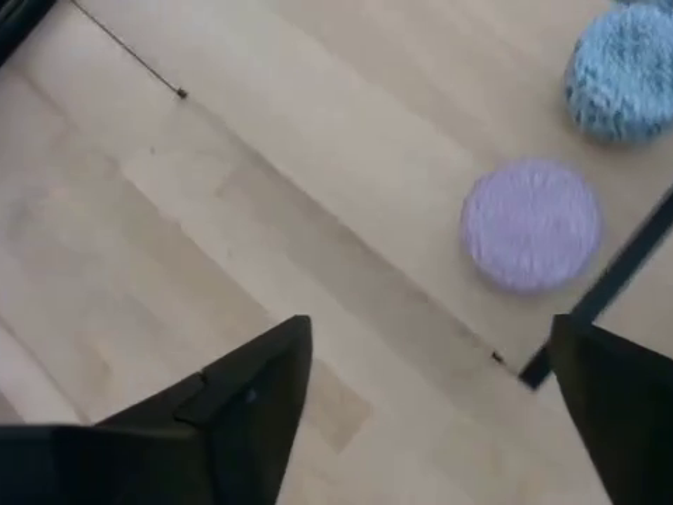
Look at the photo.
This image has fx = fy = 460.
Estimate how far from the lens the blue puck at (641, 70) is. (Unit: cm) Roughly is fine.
The depth is 21 centimeters.
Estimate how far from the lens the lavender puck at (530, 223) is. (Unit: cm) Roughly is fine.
The depth is 20 centimeters.
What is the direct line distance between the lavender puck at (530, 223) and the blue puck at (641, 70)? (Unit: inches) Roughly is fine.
Approximately 4 inches.
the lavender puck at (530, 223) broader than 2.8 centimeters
yes
